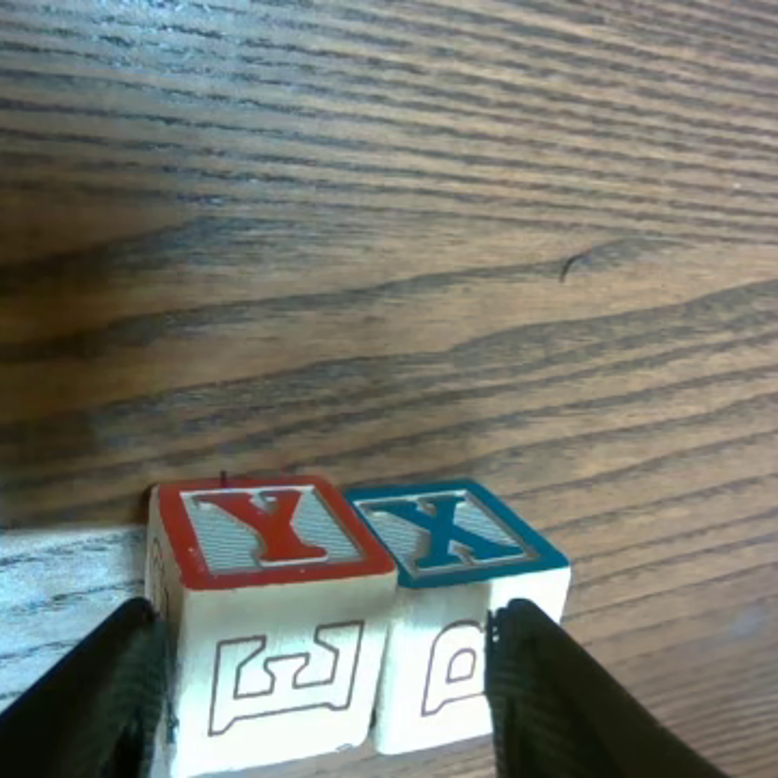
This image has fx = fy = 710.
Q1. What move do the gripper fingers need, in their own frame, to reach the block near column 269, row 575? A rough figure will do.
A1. 1 cm to the left, 1 cm up, 0 cm back

